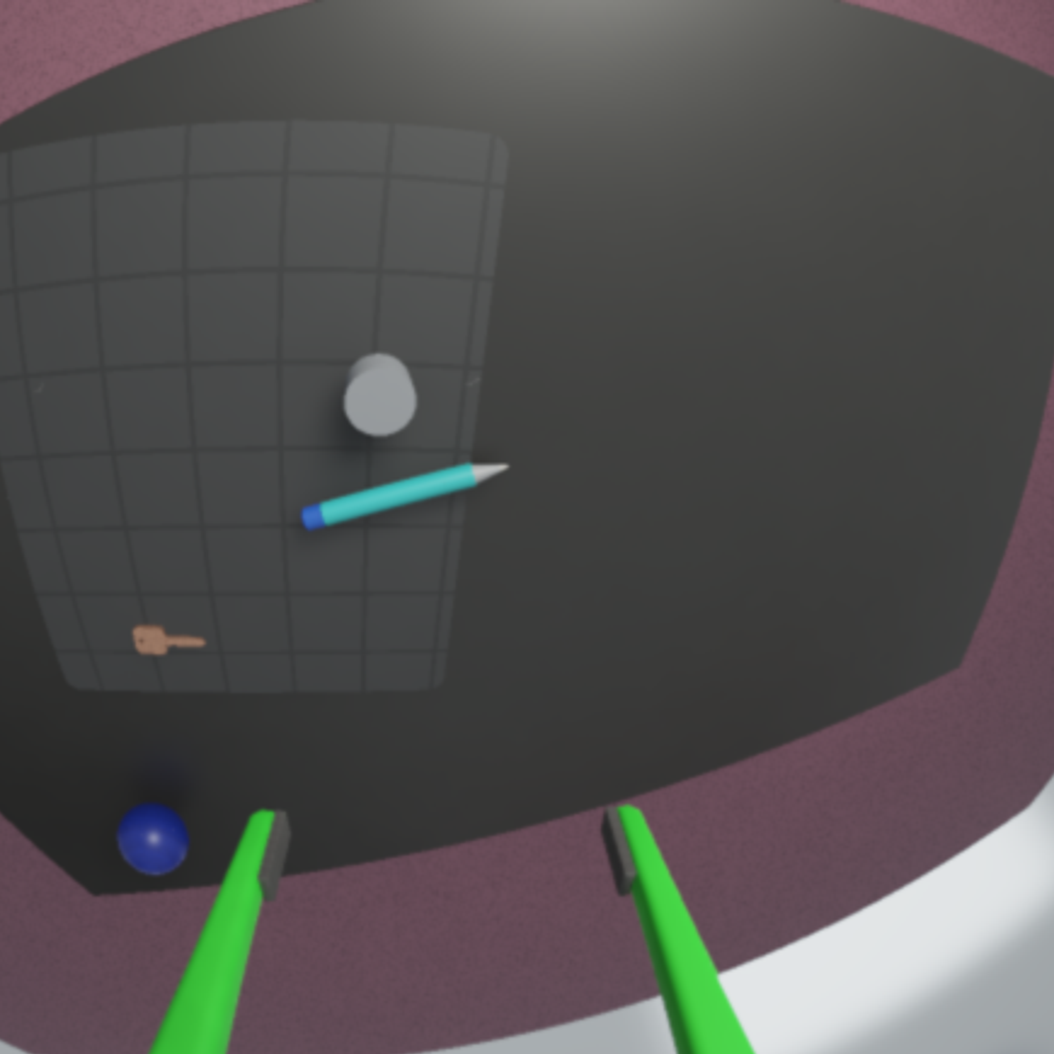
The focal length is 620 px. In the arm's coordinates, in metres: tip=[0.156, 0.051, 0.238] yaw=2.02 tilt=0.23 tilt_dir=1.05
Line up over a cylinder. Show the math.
Cylinder: pixel (379, 396)
Spot straight below the gripper: (378, 405)
Gap right in the picture ≈ 0.000 m
Gap up in the picture ≈ 0.005 m
Picture right, in the arm's axes = (cos(yaw), sin(yaw)) = (cos(2.02), sin(2.02)) = (-0.434, 0.901)
Picture up, in the arm's axes = (-sin(yaw), cos(yaw)) = (-0.901, -0.434)
Move = gap right × picture right + gap up × picture up = 0.000 × (-0.434, 0.901) + 0.005 × (-0.901, -0.434) = (-0.005, -0.002) m
New position = tip + move = (0.156, 0.051) + (-0.005, -0.002) = (0.151, 0.049) m
Distance to move = √((-0.005)² + (-0.002)²) = 0.005 m
Lined up before moving (within 0.02 m)? 0.005 < 0.02, so yes
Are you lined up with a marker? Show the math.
Marker: pixel (396, 495)
Spot straight below the gripper: (378, 405)
Gap right in the picture ≈ 0.008 m
Gap up in the picture ≈ -0.061 m
Picture right, in the arm's axes = (cos(yaw), sin(yaw)) = (cos(2.02), sin(2.02)) = (-0.434, 0.901)
Picture up, in the arm's axes = (-sin(yaw), cos(yaw)) = (-0.901, -0.434)
Move = gap right × picture right + gap up × picture up = 0.008 × (-0.434, 0.901) + (-0.061) × (-0.901, -0.434) = (0.051, 0.034) m
New position = tip + move = (0.156, 0.051) + (0.051, 0.034) = (0.207, 0.085) m
Distance to move = √(0.051² + 0.034²) = 0.061 m
Lined up (within 0.02 m)? 0.061 ≥ 0.02, so no
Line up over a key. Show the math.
Key: pixel (158, 640)
Spot straight below the gripper: (378, 405)
Gap right in the picture ≈ -0.163 m
Gap up in the picture ≈ -0.161 m
Picture right, in the arm's axes = (cos(yaw), sin(yaw)) = (cos(2.02), sin(2.02)) = (-0.434, 0.901)
Picture up, in the arm's axes = (-sin(yaw), cos(yaw)) = (-0.901, -0.434)
Move = gap right × picture right + gap up × picture up = -0.163 × (-0.434, 0.901) + (-0.161) × (-0.901, -0.434) = (0.216, -0.077) m
New position = tip + move = (0.156, 0.051) + (0.216, -0.077) = (0.372, -0.026) m
Distance to move = √(0.216² + (-0.077)²) = 0.229 m
Lined up before moving (within 0.02 m)? 0.229 ≥ 0.02, so no
